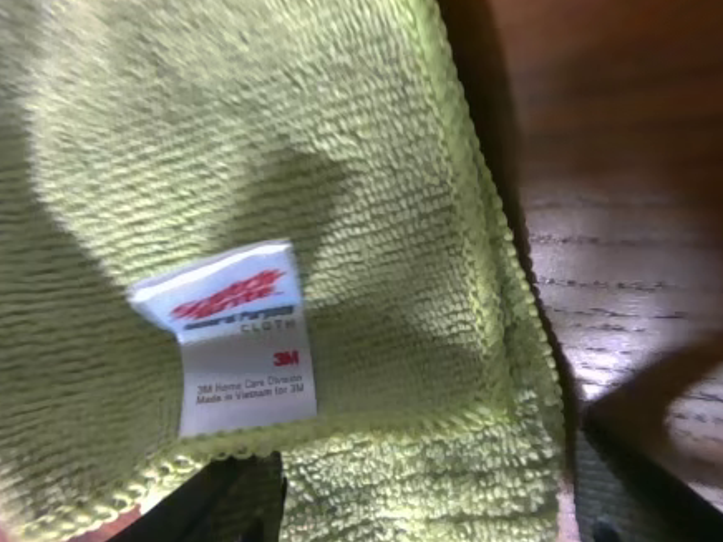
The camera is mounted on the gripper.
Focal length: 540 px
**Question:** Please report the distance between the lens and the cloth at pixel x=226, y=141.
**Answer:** 3.4 inches

